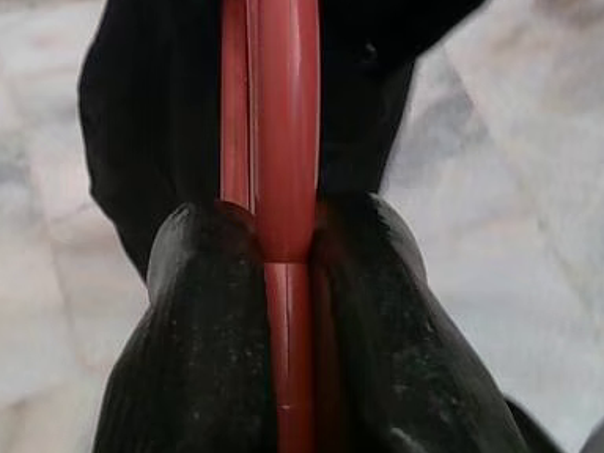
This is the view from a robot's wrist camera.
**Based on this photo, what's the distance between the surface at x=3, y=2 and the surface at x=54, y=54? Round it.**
0.14 m.

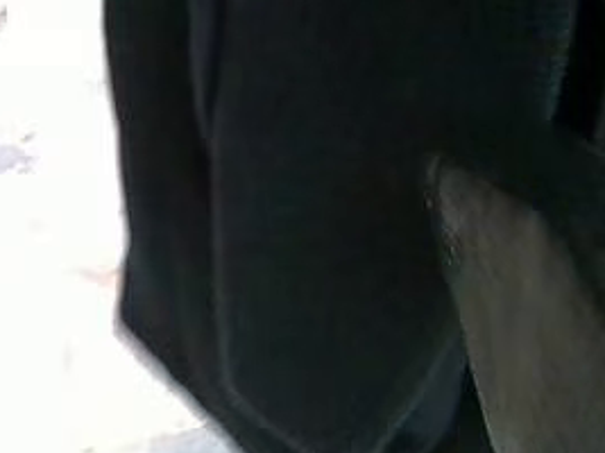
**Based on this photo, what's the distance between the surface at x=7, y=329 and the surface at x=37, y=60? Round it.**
0.28 m.

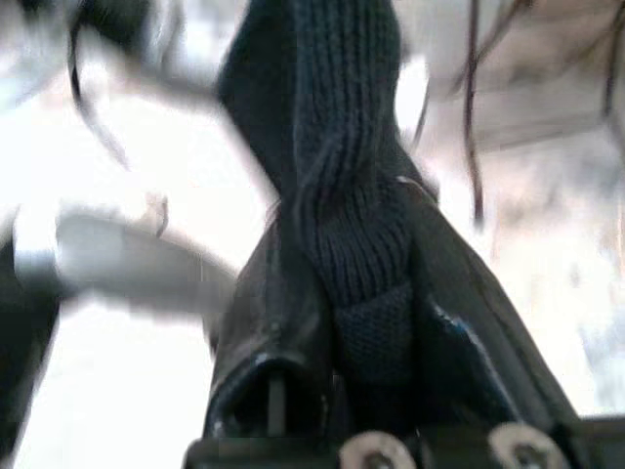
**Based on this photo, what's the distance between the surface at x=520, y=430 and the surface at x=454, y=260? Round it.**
0.03 m.

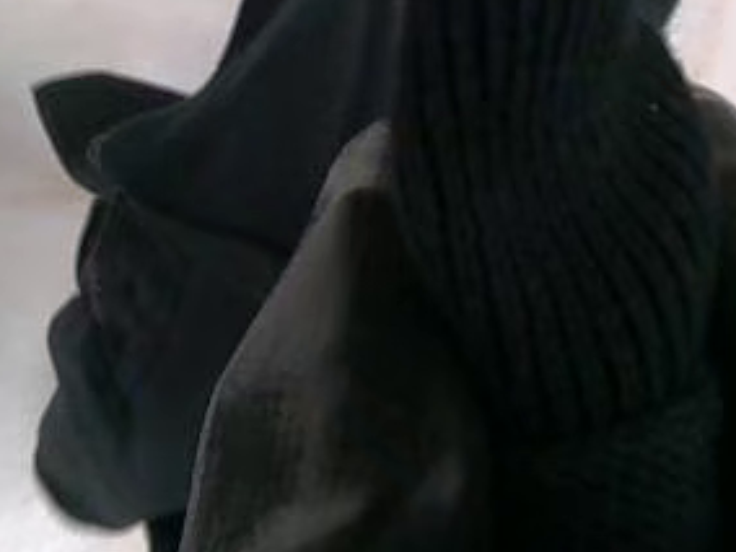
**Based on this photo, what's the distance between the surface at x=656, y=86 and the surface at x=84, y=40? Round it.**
0.75 m.

